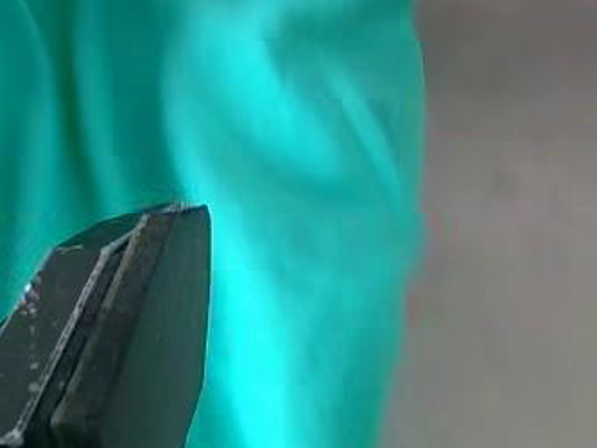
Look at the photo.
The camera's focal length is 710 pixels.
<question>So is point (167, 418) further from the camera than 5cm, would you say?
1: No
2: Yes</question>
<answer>2</answer>
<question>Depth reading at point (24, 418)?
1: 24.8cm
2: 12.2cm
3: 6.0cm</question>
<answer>3</answer>
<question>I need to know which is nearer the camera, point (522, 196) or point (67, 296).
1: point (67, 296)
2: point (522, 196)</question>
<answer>1</answer>
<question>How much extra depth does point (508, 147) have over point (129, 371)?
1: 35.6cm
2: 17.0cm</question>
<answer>2</answer>
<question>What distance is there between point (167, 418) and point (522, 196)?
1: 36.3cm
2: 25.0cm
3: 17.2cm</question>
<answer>3</answer>
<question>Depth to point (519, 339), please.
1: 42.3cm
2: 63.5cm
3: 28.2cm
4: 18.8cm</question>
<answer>4</answer>
